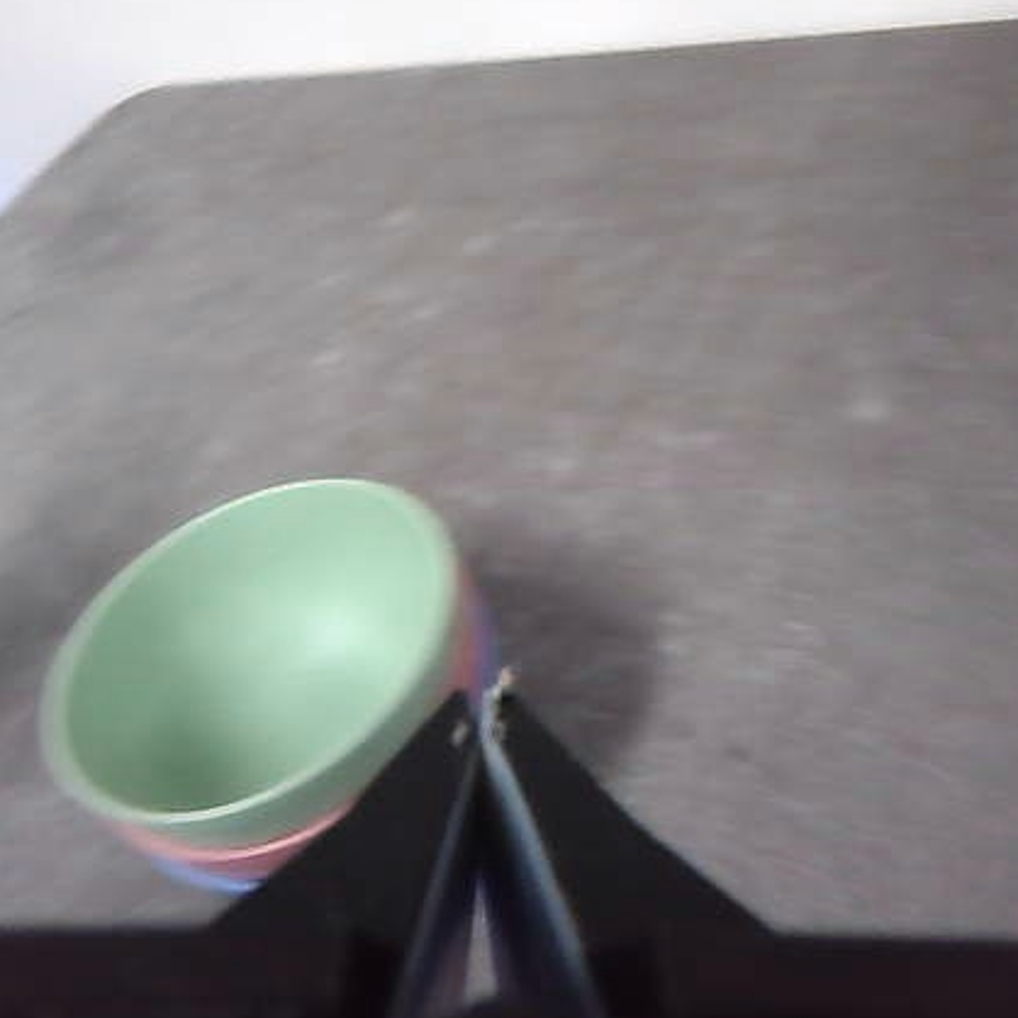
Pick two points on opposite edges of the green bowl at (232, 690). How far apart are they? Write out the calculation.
Physical size: about 14.5 cm
Opposite edges: (106, 815), (419, 502)
Size in the image = sqrt((419 - 106)^2 + (815 - 502)^2) = 443 px
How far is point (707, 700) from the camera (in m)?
0.43
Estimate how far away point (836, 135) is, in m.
0.66
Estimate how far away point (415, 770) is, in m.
0.11
